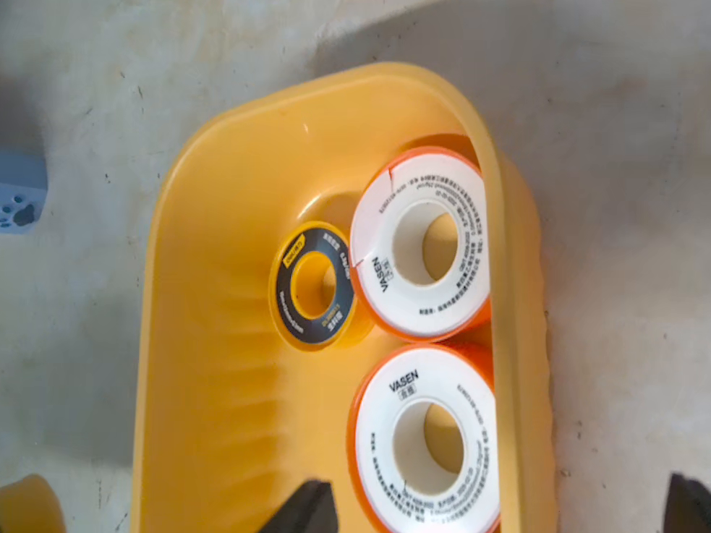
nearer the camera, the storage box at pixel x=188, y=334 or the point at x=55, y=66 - The storage box at pixel x=188, y=334.
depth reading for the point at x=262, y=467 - 9.9 inches.
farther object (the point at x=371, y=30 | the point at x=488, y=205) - The point at x=371, y=30.
